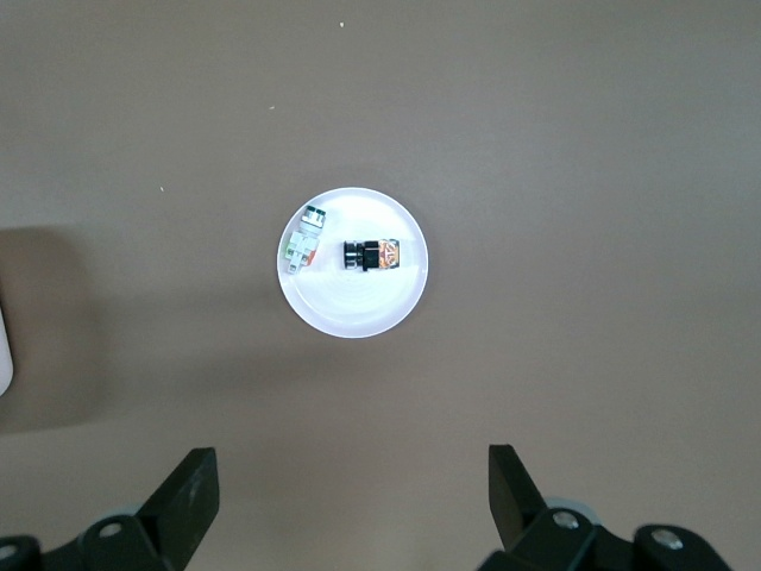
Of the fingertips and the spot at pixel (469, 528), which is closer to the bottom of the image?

The spot at pixel (469, 528) is closer to the bottom edge than the fingertips.

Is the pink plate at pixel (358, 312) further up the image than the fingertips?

Yes.

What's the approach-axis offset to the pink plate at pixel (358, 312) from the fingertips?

Around 16.6in forward.

